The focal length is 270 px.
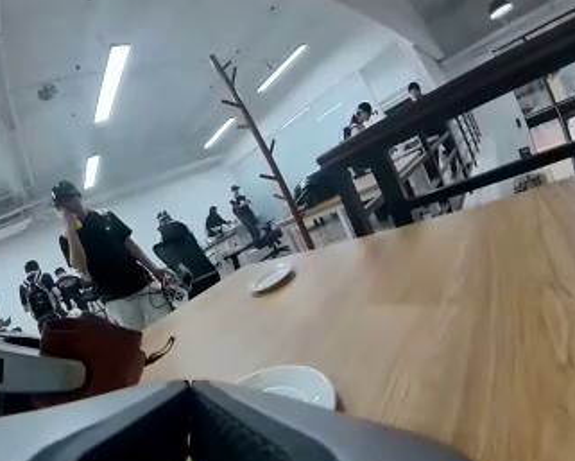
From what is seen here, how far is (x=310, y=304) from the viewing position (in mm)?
514

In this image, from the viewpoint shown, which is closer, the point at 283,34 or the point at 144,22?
the point at 144,22

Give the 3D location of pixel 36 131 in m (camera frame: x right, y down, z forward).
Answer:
(-3.478, -1.598, 2.710)

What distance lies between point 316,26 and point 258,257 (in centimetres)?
430.8

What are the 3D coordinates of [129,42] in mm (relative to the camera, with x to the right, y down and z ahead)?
(-1755, -2460, 2659)

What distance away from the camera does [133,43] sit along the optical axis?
2724 millimetres

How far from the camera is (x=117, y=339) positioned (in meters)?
0.174

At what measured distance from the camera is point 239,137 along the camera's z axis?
217.69 inches

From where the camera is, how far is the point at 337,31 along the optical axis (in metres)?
4.549

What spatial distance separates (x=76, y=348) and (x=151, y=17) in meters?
3.838

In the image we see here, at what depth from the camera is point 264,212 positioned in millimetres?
5477

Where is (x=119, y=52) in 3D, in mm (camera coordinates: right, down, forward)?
(-1369, -1679, 1903)

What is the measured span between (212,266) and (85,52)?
2.978 metres

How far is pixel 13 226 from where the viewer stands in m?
3.301

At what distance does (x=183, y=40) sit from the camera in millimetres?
3253

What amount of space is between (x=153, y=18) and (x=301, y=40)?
9.918ft

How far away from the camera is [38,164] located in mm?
3267

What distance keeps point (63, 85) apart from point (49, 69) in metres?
0.380

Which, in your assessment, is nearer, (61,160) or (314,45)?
(61,160)

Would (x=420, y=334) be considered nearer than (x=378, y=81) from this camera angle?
Yes

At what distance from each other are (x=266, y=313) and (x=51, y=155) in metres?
4.968

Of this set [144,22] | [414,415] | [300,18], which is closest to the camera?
[414,415]

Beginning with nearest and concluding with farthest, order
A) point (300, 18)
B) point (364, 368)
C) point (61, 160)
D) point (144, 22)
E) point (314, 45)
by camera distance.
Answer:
point (364, 368) → point (144, 22) → point (61, 160) → point (300, 18) → point (314, 45)
